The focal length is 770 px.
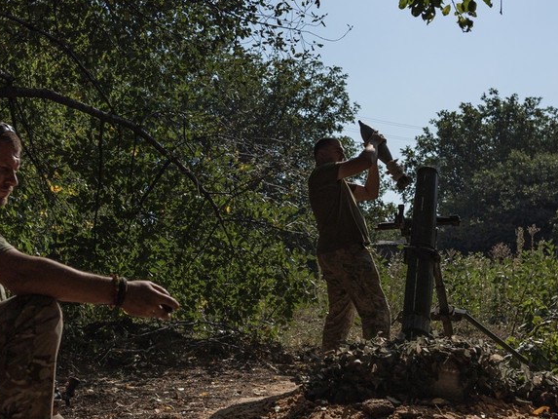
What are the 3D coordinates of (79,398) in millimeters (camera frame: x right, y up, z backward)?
(-1457, -1376, -5475)

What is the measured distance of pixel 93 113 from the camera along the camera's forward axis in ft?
19.7

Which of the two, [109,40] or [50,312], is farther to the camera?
[109,40]

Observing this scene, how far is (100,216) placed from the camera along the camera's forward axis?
264 inches

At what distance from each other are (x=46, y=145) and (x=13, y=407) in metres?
5.20

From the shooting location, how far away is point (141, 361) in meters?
6.81

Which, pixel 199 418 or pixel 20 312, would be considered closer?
pixel 20 312

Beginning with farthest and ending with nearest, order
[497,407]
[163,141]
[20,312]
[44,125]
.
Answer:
1. [44,125]
2. [163,141]
3. [497,407]
4. [20,312]

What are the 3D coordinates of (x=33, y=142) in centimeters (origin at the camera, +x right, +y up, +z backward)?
(-237, 65, -732)

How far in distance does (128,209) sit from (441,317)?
9.62 feet

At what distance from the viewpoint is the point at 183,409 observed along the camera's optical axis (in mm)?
5123

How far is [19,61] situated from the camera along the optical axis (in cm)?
761

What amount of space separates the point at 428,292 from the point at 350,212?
3.35 feet

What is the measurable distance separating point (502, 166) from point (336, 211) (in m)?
39.6

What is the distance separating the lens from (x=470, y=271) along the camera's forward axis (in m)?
11.0

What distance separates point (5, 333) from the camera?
2.63 meters

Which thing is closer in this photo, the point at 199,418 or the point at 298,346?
the point at 199,418

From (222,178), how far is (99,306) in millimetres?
2221

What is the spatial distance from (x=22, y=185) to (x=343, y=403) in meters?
3.84

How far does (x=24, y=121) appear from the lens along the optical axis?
669cm

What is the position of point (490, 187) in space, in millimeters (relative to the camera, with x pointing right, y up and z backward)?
(11119, 1127, -41581)

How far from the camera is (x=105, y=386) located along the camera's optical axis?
5.93m

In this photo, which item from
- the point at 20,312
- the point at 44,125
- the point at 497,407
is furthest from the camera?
the point at 44,125
